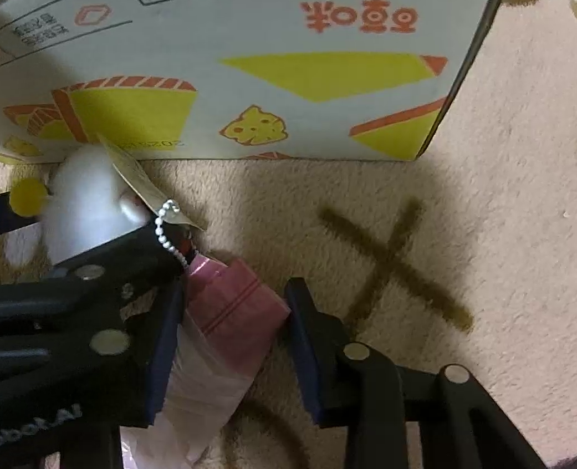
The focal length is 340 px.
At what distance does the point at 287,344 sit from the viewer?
12.4 centimetres

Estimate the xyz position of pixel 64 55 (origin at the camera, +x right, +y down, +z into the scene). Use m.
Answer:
(-0.058, -0.047, 0.066)

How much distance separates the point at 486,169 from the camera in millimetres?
127

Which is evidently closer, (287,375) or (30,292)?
(30,292)

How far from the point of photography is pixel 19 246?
147 millimetres

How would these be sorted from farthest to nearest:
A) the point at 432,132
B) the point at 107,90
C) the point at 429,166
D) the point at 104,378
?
1. the point at 429,166
2. the point at 432,132
3. the point at 107,90
4. the point at 104,378

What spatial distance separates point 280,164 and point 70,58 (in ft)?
0.302

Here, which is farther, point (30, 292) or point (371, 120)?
point (371, 120)

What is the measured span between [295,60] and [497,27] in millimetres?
152

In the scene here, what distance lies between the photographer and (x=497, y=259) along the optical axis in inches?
4.72

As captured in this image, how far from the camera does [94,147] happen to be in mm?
113

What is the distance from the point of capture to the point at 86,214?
0.097 meters

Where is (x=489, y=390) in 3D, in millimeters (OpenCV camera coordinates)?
(83, 64, 111)

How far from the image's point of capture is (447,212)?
0.127m

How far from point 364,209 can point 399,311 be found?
0.042 meters

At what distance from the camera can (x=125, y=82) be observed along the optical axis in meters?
0.083

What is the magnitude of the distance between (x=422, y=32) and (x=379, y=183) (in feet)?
0.248
